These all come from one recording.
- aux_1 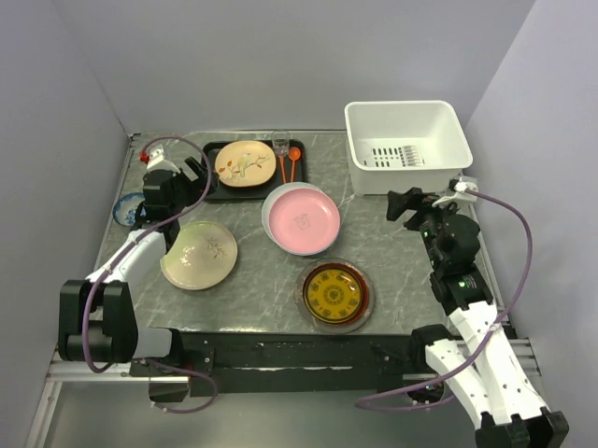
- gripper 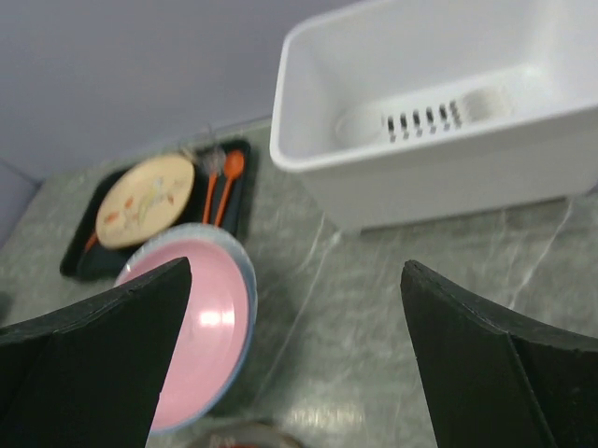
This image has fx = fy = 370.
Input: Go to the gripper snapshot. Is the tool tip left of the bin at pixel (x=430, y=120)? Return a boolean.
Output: True
